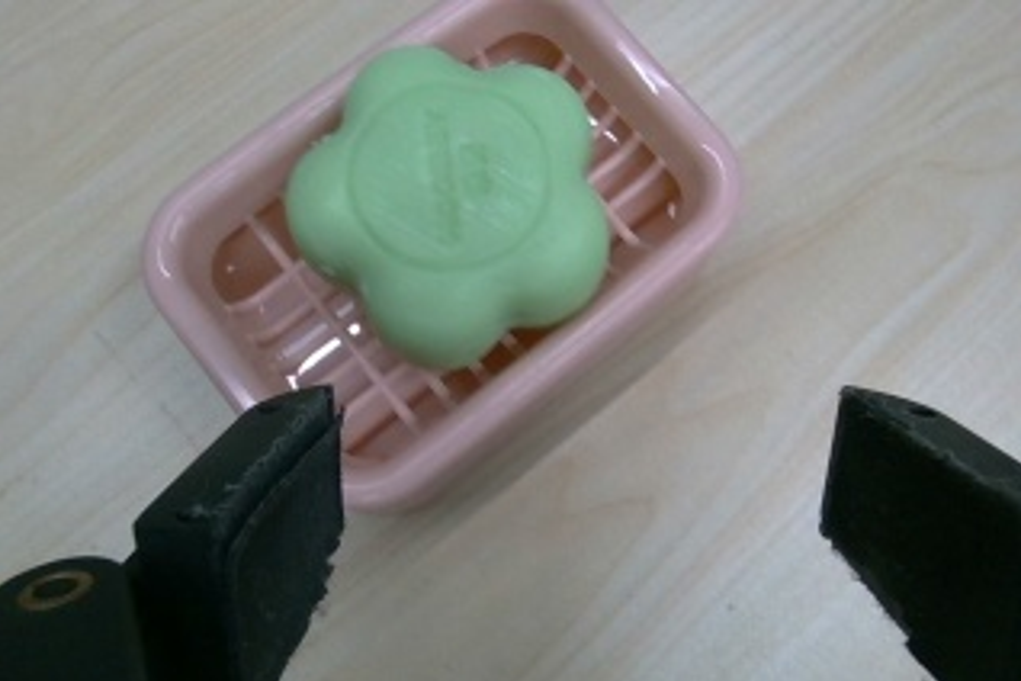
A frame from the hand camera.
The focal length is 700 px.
1. Compared with 10 cm, is the green flower-shaped soap bar narrower?
yes
2. What horizontal direction, left or right, takes the green flower-shaped soap bar to the pink soap dish at [274, 332] in this picture?
left
3. If someone slid the green flower-shaped soap bar over to the pink soap dish at [274, 332], would it travel up or down in the frame?
down
